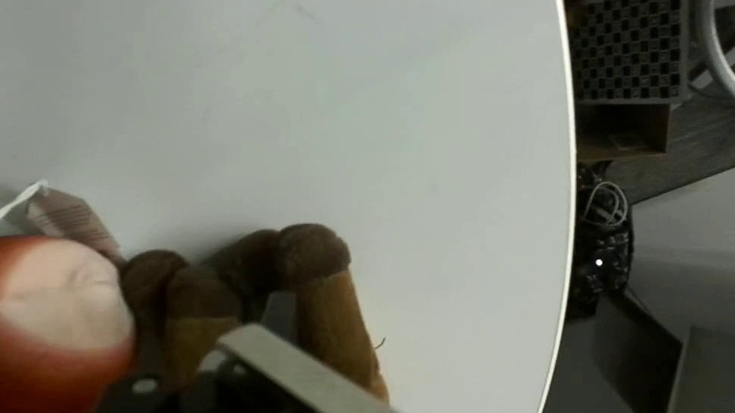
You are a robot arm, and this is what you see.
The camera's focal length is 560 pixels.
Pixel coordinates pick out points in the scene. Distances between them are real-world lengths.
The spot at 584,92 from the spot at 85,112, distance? 131 cm.
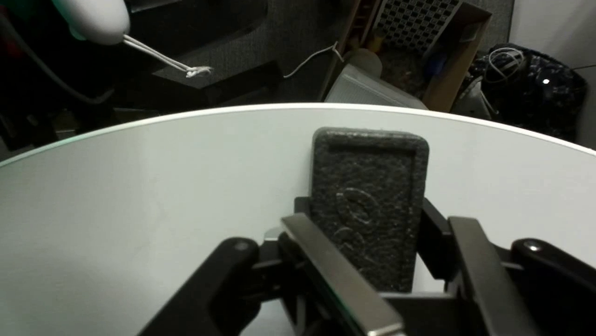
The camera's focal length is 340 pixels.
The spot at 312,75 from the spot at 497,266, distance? 121 cm.
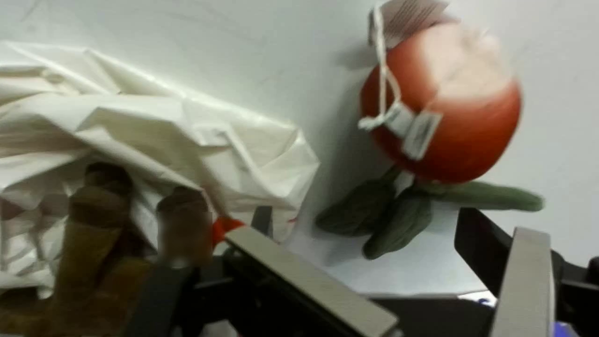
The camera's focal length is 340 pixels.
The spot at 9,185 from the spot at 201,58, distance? 14 cm.
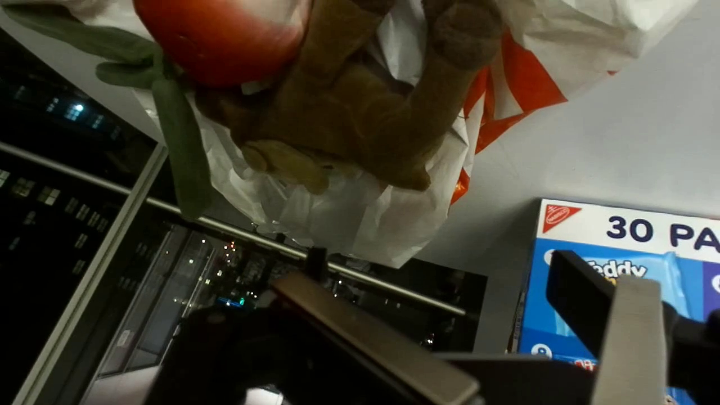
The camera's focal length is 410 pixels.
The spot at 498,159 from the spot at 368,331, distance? 29 cm.
